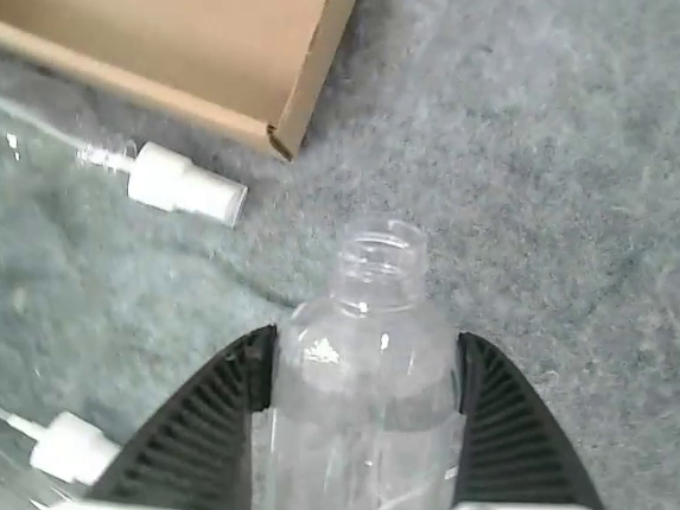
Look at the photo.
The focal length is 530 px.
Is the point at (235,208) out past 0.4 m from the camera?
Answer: Nope.
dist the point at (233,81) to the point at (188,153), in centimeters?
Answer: 3.5 cm.
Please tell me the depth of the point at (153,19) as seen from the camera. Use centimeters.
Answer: 22.4 cm.
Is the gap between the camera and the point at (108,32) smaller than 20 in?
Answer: Yep.
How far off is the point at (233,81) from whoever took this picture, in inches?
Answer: 8.8 in.
